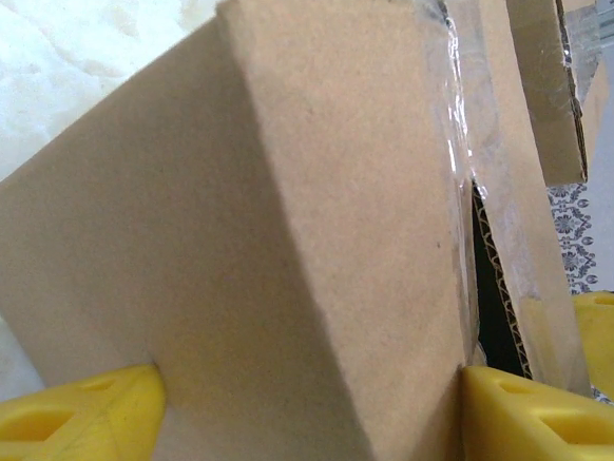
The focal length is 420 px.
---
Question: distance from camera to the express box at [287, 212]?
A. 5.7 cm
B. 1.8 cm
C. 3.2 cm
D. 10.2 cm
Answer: A

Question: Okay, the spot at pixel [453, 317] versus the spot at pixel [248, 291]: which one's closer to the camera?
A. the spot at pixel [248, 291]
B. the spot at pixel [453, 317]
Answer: A

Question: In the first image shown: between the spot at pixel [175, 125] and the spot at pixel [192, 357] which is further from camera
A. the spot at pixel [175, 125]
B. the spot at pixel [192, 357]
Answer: B

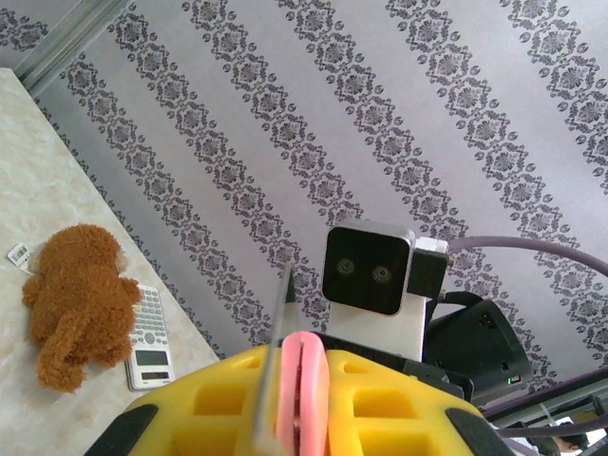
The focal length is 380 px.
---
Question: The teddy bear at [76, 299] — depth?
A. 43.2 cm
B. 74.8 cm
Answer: A

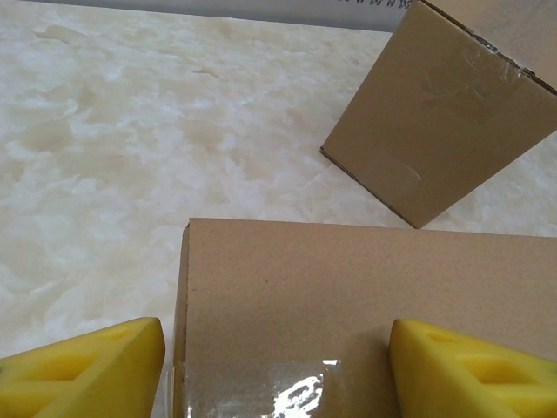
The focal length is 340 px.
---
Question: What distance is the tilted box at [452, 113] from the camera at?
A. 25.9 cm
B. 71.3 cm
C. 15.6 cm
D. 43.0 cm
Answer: A

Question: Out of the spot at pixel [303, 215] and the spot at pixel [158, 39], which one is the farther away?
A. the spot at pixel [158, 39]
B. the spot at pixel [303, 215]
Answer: A

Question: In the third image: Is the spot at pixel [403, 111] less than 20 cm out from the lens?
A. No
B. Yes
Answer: A

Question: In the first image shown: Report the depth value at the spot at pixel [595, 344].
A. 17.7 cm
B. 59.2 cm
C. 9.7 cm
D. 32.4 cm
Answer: A

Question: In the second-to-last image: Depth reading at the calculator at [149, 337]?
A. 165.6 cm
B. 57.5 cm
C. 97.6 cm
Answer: B

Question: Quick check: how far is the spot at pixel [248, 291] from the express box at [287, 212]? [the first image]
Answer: 1.6 cm.

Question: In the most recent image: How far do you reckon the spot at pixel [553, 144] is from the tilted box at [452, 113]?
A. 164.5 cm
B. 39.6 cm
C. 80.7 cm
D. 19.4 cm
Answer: B

